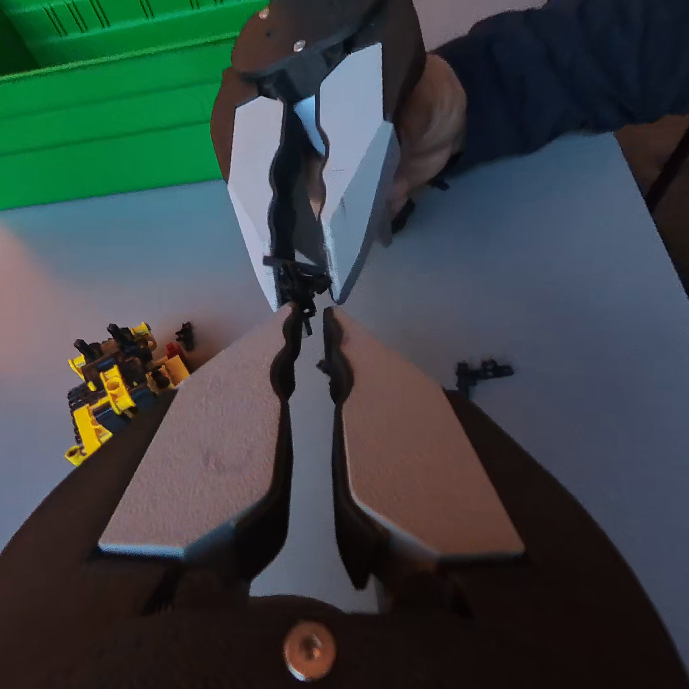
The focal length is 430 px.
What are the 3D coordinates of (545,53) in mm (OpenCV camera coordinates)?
(119, -174, 272)

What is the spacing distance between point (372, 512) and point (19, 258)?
0.379 metres

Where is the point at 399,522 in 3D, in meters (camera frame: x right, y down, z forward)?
(0.008, 0.028, 0.068)

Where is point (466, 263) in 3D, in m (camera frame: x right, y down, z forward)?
(0.073, -0.049, 0.273)

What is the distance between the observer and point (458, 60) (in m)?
0.267

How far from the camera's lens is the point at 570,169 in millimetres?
307

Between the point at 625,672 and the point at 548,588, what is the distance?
1.1 cm

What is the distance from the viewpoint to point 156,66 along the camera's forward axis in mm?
263

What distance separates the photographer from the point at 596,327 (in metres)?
0.241

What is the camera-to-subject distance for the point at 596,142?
31.8cm

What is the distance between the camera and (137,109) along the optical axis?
11.31 inches

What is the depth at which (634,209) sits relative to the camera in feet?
0.922

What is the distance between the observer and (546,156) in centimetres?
31.7

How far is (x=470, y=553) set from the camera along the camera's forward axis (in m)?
0.065
